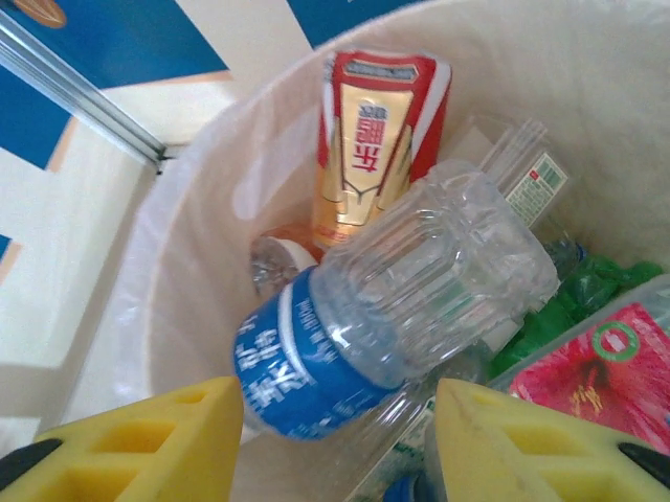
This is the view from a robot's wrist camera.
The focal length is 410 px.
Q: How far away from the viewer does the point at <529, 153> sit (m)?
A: 0.207 m
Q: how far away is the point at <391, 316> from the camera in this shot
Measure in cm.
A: 14.0 cm
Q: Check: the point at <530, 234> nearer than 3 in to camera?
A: No
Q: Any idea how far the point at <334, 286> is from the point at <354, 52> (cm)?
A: 10.5 cm
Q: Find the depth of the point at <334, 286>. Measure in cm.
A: 14.9 cm
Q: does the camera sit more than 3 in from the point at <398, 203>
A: Yes
